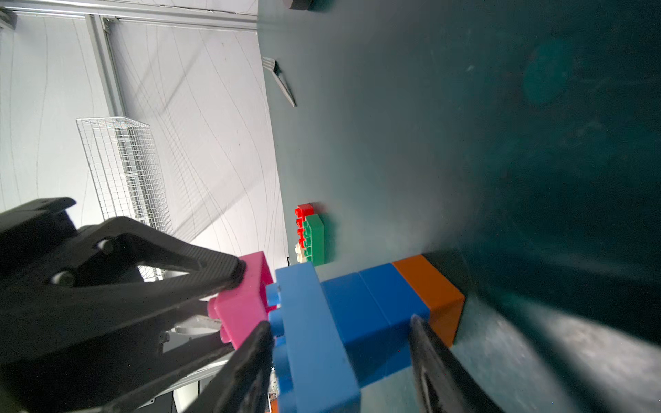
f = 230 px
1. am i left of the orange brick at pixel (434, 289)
Yes
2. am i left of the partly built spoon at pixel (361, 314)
Yes
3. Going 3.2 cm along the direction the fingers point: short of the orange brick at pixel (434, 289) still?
No
